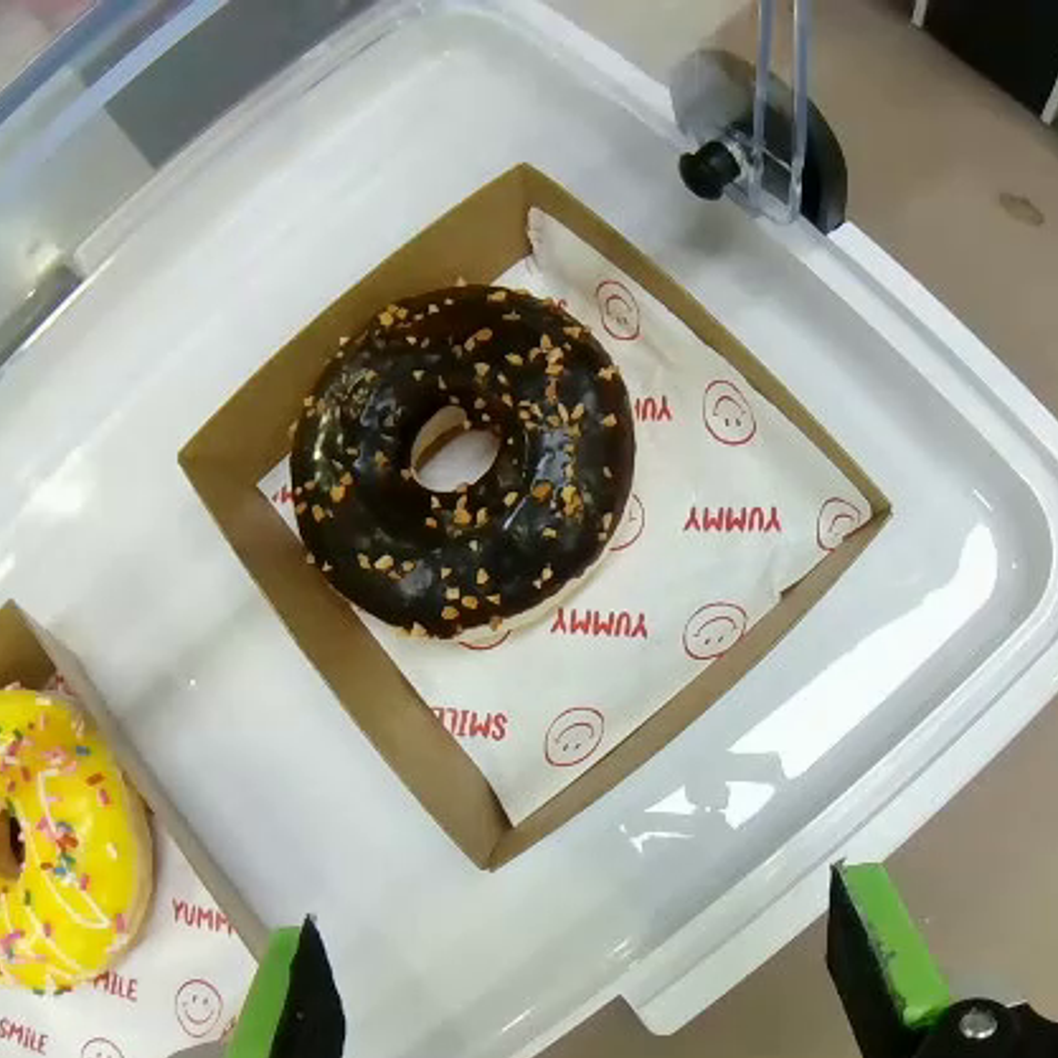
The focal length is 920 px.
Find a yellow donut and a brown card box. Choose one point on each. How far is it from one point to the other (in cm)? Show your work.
Yellow donut: at (16, 762), depth ≈ 23.0 cm
Brown card box: at (478, 239), depth ≈ 24.4 cm
Difference across the image ≈ 19.8 cm
Depth difference = 24.4 - 23.0 = 1.4 cm
Total distance = √(difference across the image² + depth difference²) = √(19.8² + 1.4²) = 19.8 cm
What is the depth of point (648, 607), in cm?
24.0
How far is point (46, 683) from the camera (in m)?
0.258
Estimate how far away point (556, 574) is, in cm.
22.0
